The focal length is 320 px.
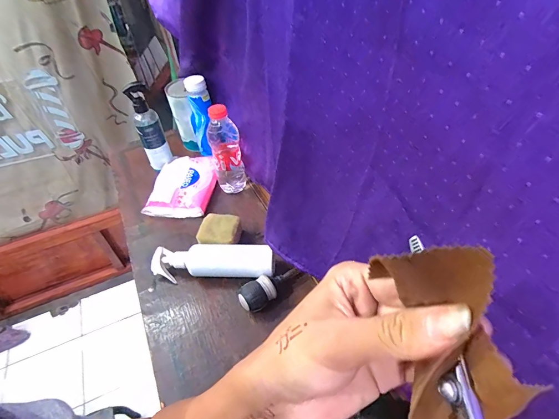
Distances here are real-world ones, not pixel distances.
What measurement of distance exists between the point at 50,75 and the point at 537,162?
1395 millimetres

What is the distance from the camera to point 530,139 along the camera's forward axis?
146 mm

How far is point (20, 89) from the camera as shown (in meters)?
1.082

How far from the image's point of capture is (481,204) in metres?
0.182

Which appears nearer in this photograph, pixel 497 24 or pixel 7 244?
pixel 497 24

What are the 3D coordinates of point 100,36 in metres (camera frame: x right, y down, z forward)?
(-0.632, -0.612, 1.134)

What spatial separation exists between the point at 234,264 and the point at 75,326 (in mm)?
1465

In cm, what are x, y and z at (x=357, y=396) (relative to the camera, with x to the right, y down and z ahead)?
(4.4, 10.6, 18.2)

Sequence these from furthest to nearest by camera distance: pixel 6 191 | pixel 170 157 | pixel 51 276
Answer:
pixel 51 276 > pixel 6 191 > pixel 170 157

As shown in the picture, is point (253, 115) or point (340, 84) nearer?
point (340, 84)

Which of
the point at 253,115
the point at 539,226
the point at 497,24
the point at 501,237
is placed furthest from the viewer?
the point at 253,115

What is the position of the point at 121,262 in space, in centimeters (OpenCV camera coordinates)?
(-81.6, 27.6, 165.6)

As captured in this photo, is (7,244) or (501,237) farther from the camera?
(7,244)

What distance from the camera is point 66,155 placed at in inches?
49.40

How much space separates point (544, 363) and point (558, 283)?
0.062 m

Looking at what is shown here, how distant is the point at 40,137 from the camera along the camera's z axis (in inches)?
46.62

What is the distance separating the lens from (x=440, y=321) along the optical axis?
131mm

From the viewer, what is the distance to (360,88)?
256 mm

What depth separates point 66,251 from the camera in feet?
4.902

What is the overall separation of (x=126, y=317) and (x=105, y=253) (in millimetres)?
329

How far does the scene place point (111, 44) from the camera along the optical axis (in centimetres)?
119.0

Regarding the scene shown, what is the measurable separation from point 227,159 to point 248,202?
0.314 feet

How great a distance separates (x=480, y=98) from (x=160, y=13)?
63.0 cm
